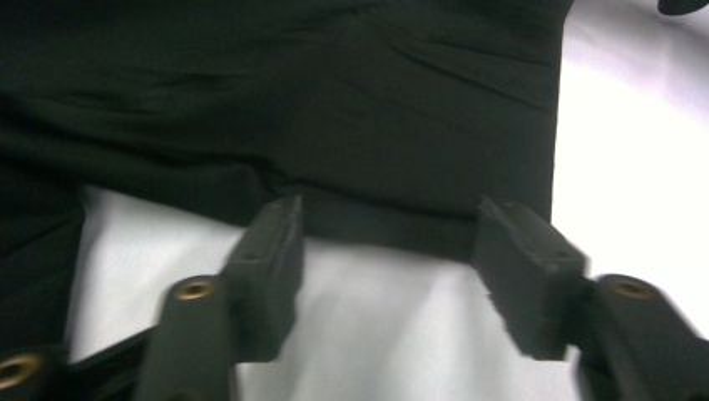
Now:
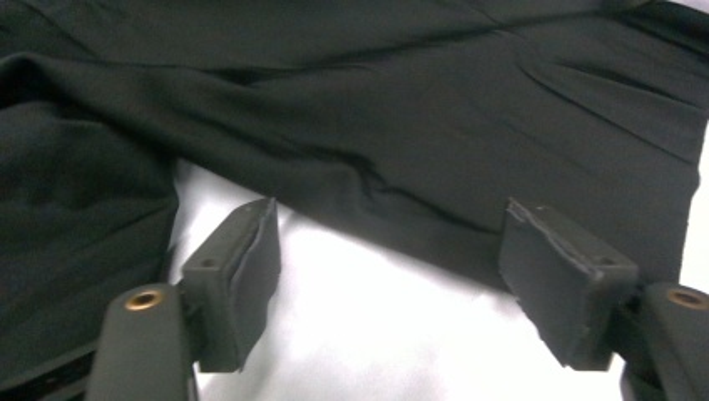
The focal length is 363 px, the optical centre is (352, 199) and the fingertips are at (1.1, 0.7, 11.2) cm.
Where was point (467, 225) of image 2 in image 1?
[377, 204]
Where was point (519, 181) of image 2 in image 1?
[411, 151]
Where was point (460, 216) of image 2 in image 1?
[370, 196]
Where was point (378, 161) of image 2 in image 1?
[276, 157]
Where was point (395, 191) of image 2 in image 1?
[296, 182]
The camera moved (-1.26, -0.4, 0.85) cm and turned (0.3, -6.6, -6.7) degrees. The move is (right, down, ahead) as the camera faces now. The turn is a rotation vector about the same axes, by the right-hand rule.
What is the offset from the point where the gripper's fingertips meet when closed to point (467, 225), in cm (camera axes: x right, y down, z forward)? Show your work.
In image 1: (377, 204)
Lens distortion: small
Corrected for the turn = (377, 204) rotated by (-0.3, 6.6, 6.7) degrees = (419, 211)
Parallax in x = 419 − 467 = -48 px
Pixels from centre = 419 − 352 = 67 px
Depth = (focal length × move right − pixels from centre × move ahead) ÷ parallax = (363 × (-1.26) − 67 × 0.85) ÷ (-48) = (-457.38 − 56.95) ÷ (-48) = -514.33 ÷ (-48) = 10.7 cm
Right of the camera = (x − centre x) × depth ÷ focal length = (467 − 352) × 10.7 ÷ 363 = 3.4 cm
Down from the camera = (y − centre y) × depth ÷ focal length = (225 − 199) × 10.7 ÷ 363 = 0.8 cm
Offset = (right, down, depth) − fingertips = (3.4, 0.8, 10.7) − (1.1, 0.7, 11.2) = (2.3, 0.1, -0.5) cm
Between the fingers? maybe
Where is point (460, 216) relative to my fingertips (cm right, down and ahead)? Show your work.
In image 1: (370, 196)
Lens distortion: small
Corrected for the turn = (370, 196) rotated by (-0.3, 6.6, 6.7) degrees = (412, 202)
Parallax in x = 412 − 460 = -48 px
Pixels from centre = 412 − 352 = 60 px
Depth = (focal length × move right − pixels from centre × move ahead) ÷ parallax = (363 × (-1.26) − 60 × 0.85) ÷ (-48) = (-457.38 − 51) ÷ (-48) = -508.38 ÷ (-48) = 10.6 cm
Right of the camera = (x − centre x) × depth ÷ focal length = (460 − 352) × 10.6 ÷ 363 = 3.2 cm
Down from the camera = (y − centre y) × depth ÷ focal length = (216 − 199) × 10.6 ÷ 363 = 0.5 cm
Offset = (right, down, depth) − fingertips = (3.2, 0.5, 10.6) − (1.1, 0.7, 11.2) = (2.1, -0.2, -0.6) cm
Between the fingers? maybe
